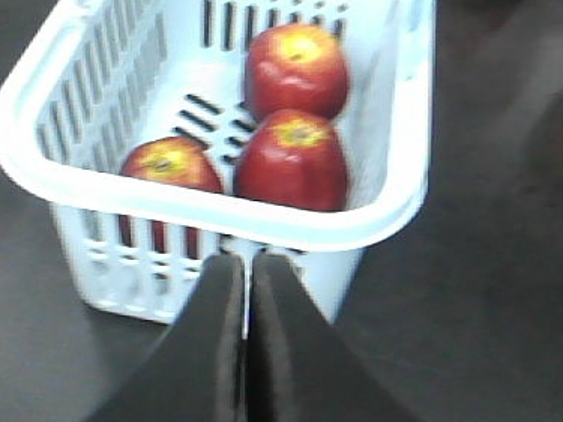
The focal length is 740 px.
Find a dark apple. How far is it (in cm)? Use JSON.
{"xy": [290, 162], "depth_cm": 41.1}
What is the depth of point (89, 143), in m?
0.415
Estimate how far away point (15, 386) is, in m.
0.387
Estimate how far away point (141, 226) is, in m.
0.335
